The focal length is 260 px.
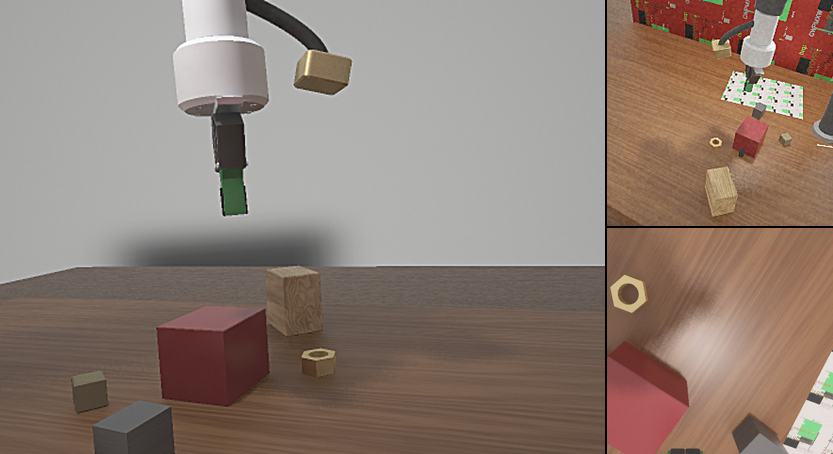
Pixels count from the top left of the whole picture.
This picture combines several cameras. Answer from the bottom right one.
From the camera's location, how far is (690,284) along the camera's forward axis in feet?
0.864

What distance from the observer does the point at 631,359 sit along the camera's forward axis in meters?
0.226

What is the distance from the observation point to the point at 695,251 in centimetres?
25.8

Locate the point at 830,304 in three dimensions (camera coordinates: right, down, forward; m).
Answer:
(0.112, -0.037, 0.291)

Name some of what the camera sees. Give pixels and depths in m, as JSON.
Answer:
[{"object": "box", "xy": [632, 403], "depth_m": 0.208}, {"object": "nut", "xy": [618, 297], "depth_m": 0.240}, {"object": "block", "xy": [760, 446], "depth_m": 0.269}]

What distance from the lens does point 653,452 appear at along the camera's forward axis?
8.67 inches

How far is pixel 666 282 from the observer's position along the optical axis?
25.9 cm

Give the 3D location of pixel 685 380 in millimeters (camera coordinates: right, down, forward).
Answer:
(-38, 44, 279)

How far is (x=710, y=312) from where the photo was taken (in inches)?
10.71

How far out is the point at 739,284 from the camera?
27.1 centimetres

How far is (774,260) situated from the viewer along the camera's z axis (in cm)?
27.3
